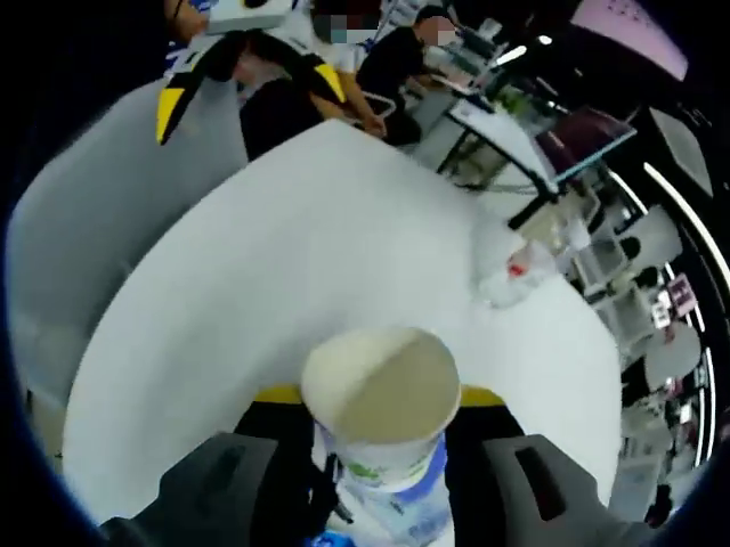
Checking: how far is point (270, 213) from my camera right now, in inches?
10.4

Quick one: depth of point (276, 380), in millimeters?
184

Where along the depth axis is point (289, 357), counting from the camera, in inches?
7.8

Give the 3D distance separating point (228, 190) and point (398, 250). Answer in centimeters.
23.9

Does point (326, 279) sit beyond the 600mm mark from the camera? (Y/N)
N

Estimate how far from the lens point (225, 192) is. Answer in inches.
9.9

